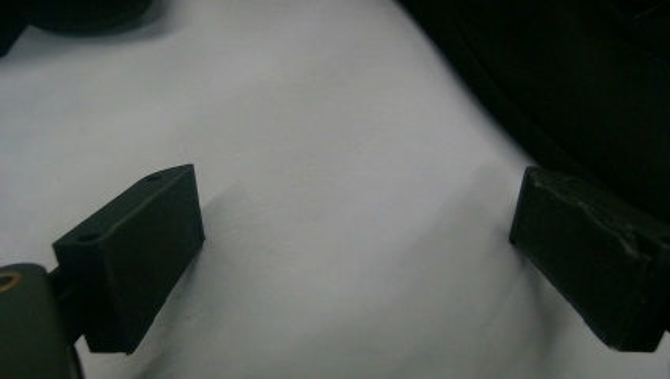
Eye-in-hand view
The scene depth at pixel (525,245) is 0.09 metres.
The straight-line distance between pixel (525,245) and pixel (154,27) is 0.15 metres.
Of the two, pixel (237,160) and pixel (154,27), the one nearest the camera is pixel (237,160).
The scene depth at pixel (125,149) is 0.11 metres.
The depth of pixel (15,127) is 0.11 metres.
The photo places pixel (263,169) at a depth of 0.11 metres.
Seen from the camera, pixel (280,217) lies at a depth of 0.10 metres.
